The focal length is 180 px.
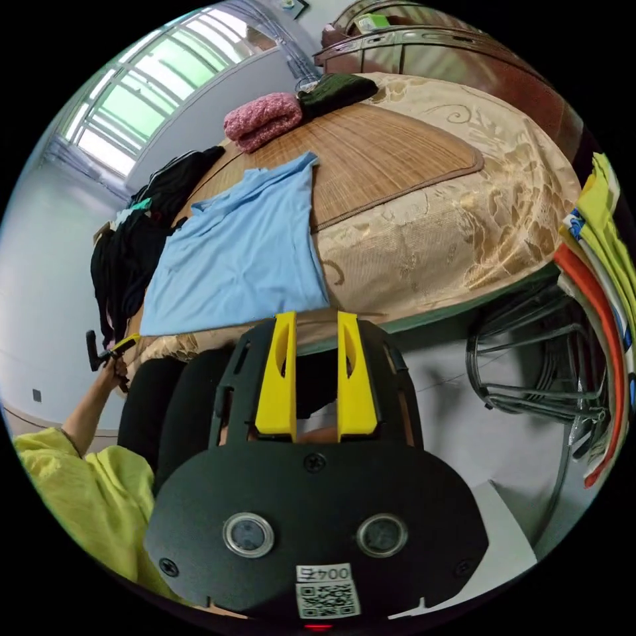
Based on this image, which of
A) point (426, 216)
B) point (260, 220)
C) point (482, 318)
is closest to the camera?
point (426, 216)

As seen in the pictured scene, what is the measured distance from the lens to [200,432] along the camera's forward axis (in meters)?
0.20

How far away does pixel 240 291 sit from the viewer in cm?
27.6

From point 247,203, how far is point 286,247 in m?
0.23

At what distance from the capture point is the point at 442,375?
23.68 inches

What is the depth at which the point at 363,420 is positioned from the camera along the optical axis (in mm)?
62

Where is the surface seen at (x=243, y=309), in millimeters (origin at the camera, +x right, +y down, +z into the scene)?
(-119, -20, 275)

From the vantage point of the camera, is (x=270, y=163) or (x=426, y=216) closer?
(x=426, y=216)

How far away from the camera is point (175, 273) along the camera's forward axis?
1.442 ft

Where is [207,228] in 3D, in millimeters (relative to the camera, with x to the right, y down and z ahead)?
(-319, -266, 427)

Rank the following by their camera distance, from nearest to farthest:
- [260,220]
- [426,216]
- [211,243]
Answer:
1. [426,216]
2. [260,220]
3. [211,243]

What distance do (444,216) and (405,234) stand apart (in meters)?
0.06

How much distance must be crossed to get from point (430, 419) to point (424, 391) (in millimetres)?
115

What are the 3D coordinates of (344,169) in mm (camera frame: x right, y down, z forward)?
(47, -282, 270)

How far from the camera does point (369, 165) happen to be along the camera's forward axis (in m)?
0.25

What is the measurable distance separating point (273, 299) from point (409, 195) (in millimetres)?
244

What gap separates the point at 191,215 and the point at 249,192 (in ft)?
1.34

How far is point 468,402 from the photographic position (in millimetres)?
526

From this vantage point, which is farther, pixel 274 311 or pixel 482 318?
pixel 482 318

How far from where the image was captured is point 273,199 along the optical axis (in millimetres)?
304

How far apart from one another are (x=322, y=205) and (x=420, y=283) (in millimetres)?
191

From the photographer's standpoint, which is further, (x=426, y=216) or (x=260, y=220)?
(x=260, y=220)

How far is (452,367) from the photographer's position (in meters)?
0.59
